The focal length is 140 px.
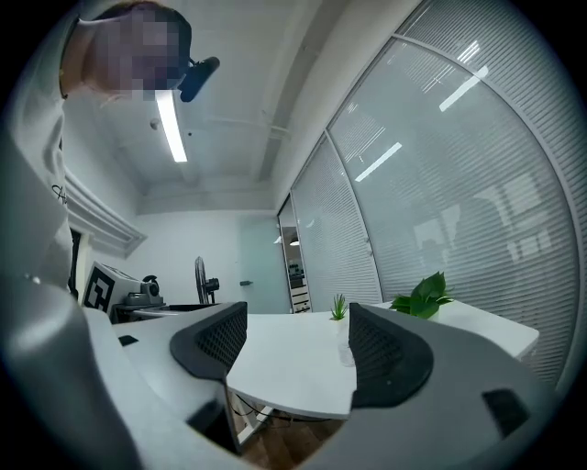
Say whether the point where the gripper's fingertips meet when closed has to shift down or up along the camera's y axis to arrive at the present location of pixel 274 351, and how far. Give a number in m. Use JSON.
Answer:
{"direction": "down", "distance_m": 0.316}

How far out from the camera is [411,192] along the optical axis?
0.592 m

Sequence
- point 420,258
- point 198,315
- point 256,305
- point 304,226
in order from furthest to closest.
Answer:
point 256,305
point 304,226
point 420,258
point 198,315

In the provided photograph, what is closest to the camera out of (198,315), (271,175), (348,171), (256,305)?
(198,315)

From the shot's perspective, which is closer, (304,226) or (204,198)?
(304,226)

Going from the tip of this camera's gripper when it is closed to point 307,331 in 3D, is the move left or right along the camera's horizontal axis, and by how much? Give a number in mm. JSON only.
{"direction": "right", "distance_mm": 58}

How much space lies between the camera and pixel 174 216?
2196 millimetres

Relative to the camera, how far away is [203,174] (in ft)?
8.439

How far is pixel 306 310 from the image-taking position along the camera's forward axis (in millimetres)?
2505

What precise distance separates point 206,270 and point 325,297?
197.7cm

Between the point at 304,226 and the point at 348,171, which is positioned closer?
the point at 348,171

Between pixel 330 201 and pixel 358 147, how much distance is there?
1.724 feet

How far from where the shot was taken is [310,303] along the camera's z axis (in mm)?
1694

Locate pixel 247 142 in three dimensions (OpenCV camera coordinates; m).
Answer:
(-0.874, -1.702, 2.208)

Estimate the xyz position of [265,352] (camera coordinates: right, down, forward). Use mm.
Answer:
(-93, 372, 363)

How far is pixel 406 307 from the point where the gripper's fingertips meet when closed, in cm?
30.3

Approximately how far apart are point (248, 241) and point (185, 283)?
4.367 ft

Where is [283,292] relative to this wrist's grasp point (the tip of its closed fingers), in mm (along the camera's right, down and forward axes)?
(-195, 1002, 2355)

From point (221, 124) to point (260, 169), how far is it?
1.205m

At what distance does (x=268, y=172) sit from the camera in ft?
9.975

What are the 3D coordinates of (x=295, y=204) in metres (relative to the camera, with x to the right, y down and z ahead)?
(0.014, -0.452, 1.990)

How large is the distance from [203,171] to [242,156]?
0.924m

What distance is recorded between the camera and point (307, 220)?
169.7cm

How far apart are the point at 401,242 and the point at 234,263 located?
2384 millimetres

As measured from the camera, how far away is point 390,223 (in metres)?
0.733

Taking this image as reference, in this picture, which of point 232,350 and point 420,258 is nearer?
point 232,350

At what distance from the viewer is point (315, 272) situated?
156.0 centimetres
